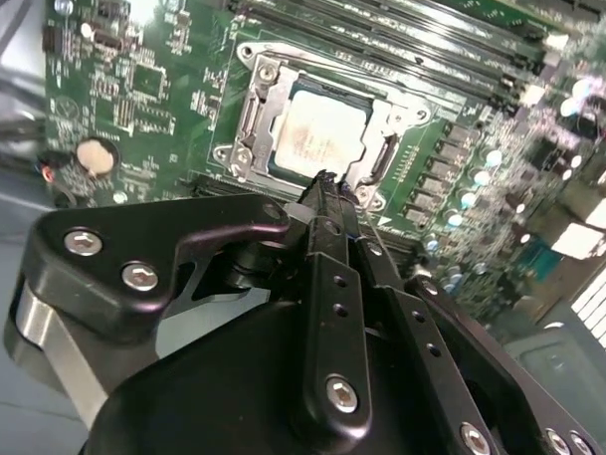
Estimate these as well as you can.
From the lens, the cover at column 258, row 111 is about 0.200 m away.
From the lens, the point at column 143, row 276 is about 0.070 m away.
From the lens, the green board at column 134, row 96 is about 0.204 m away.
From the lens, the chip at column 317, row 134 is about 0.204 m away.
From the lens, the point at column 516, row 136 is about 0.210 m away.
From the lens, the point at column 596, row 336 is about 0.202 m away.
